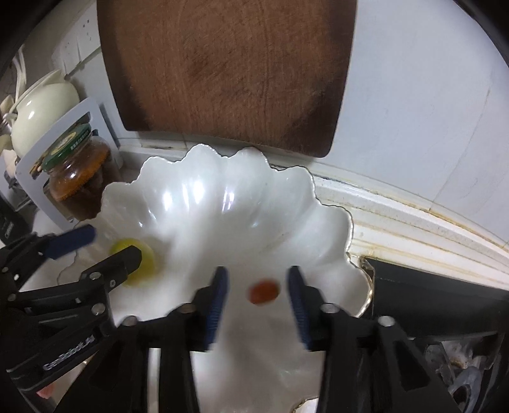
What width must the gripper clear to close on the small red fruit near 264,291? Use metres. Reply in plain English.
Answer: For the small red fruit near 264,291, the width is 0.032m.
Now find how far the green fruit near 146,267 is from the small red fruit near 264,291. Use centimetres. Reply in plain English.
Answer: Going straight from the small red fruit near 264,291 to the green fruit near 146,267 covers 11.4cm.
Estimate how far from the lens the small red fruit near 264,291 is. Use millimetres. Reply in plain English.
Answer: Seen from the camera, the small red fruit near 264,291 lies at a depth of 176mm.
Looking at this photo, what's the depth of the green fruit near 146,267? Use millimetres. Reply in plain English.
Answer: The camera sees the green fruit near 146,267 at a depth of 159mm.
